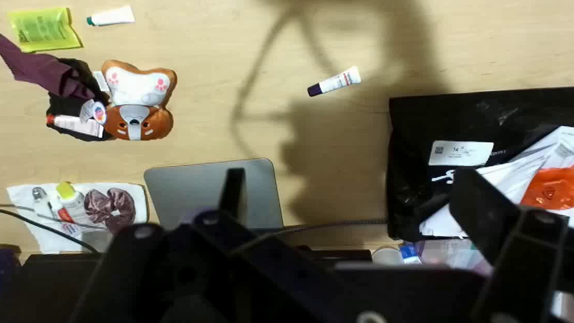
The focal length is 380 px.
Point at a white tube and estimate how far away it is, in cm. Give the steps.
Location: (112, 15)
Endpoints: (86, 18), (133, 14)
Span in pixels = sqrt((133 - 86)^2 + (18 - 14)^2) = 47 px
Actual span ≈ 7.0 cm
Distance = focal length * actual span / span in pixels = 380 * 7.0 / 47 = 56.6 cm
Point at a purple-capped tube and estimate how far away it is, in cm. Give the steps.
Location: (334, 80)
Endpoints: (307, 91), (359, 74)
Span in pixels = sqrt((359 - 307)^2 + (91 - 74)^2) = 55 px
Actual span ≈ 8.5 cm
Distance = focal length * actual span / span in pixels = 380 * 8.5 / 55 = 58.7 cm
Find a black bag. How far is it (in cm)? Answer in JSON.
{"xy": [428, 114], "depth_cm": 60.2}
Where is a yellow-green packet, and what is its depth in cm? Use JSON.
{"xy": [44, 29], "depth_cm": 57.7}
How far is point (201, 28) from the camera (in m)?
0.582
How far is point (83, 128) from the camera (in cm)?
61.6
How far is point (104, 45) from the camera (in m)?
0.603
